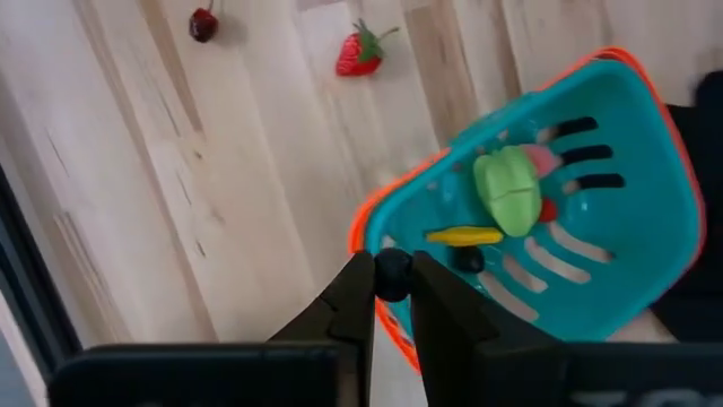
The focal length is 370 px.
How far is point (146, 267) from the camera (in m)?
0.282
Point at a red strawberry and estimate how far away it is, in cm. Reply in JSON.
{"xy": [363, 52], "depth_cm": 26.5}
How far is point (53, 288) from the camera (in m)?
0.270
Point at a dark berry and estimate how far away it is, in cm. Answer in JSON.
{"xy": [392, 260], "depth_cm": 10.1}
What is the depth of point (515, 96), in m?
0.321
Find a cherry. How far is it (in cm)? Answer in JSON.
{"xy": [205, 22], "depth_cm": 25.7}
